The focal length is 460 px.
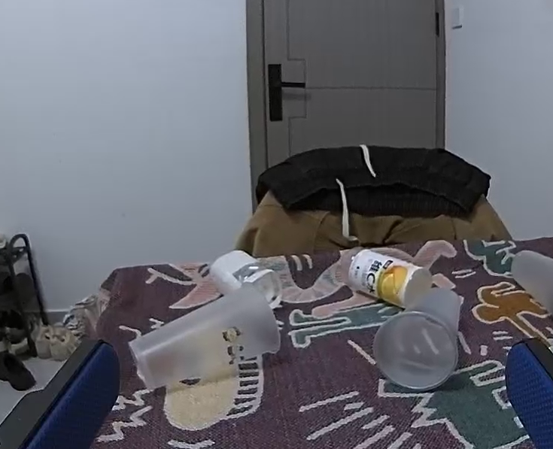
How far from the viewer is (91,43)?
1.696 meters

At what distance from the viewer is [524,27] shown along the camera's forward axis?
1.308 m

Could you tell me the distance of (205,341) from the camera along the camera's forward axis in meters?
0.472

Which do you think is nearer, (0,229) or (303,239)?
(303,239)

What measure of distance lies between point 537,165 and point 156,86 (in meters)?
1.474

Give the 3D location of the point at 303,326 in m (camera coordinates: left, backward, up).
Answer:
(-0.034, -0.593, -0.132)

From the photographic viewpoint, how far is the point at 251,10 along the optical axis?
68.89 inches

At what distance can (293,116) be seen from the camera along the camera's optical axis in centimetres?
190.1

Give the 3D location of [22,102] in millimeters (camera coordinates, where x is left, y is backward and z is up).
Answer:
(1085, -1709, 501)

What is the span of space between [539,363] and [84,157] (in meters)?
1.958

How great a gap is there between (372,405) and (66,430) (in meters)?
0.393

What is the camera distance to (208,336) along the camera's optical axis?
0.473m

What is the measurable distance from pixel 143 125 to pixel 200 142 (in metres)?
0.250

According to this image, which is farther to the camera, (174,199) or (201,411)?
(174,199)

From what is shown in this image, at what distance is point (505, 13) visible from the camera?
55.22 inches

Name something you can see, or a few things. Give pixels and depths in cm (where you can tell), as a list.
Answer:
- clear jar (247,277)
- yellow-white bottle (390,277): 60.7 cm

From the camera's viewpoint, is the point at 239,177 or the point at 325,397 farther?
the point at 239,177

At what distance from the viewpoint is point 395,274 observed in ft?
1.975
